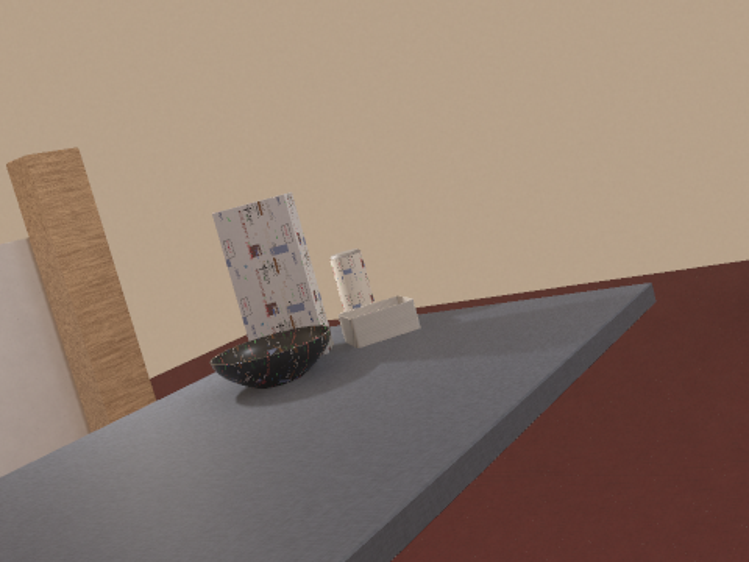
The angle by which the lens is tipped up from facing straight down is 83 degrees.
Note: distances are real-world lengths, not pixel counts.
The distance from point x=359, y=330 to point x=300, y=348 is 16.9 centimeters.
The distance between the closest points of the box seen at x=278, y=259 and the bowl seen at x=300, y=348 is 1.0 centimeters.
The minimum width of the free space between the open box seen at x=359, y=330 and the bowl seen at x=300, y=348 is 5.0 centimeters.
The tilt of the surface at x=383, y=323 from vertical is 0 degrees.
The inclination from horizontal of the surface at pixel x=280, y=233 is 90 degrees.
